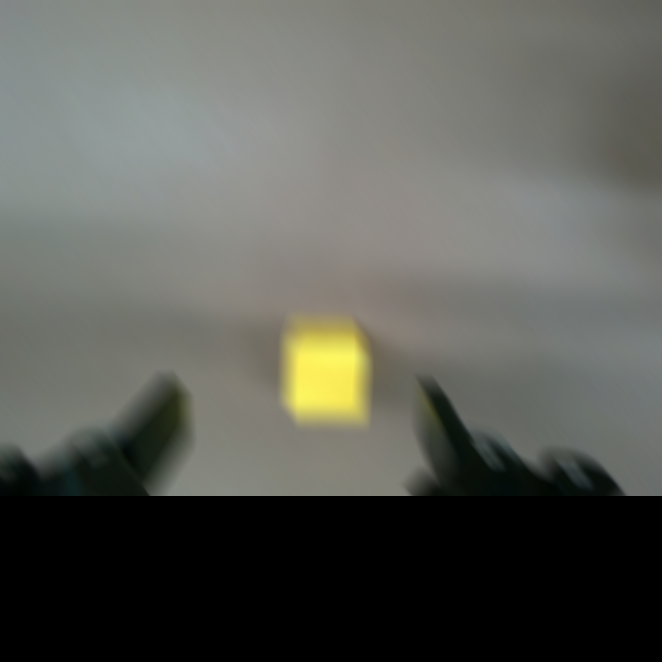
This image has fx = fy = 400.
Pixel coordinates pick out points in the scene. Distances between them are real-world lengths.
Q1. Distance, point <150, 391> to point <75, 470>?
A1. Looks like 23.8 centimeters.

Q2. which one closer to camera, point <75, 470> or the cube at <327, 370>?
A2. It looks like point <75, 470> is nearer.

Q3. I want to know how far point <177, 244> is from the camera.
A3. Around 30.1 centimeters.

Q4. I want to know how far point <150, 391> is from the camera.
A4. Approximately 31.4 centimeters.

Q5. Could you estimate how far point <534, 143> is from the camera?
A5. 28.2 centimeters, roughly.

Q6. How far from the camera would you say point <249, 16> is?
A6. Close to 28.1 centimeters.

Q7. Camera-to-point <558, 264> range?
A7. Roughly 29.0 centimeters from the viewpoint.

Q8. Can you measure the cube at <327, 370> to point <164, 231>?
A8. Somewhere around 16.0 centimeters.

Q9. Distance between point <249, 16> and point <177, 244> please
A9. ~17.2 centimeters

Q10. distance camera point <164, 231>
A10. About 30.0 centimeters from the camera.

